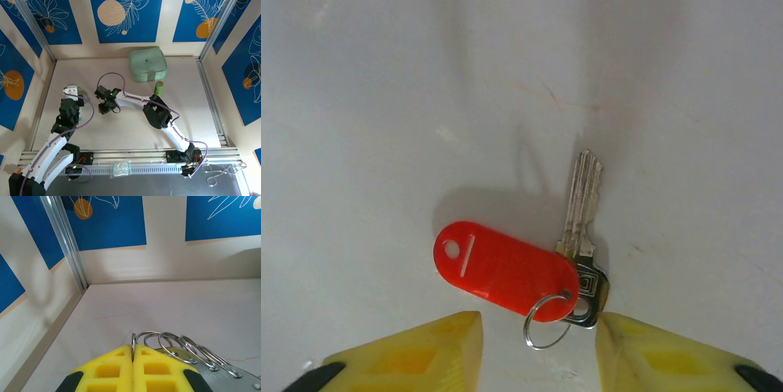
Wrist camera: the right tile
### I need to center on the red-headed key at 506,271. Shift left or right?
That's left.

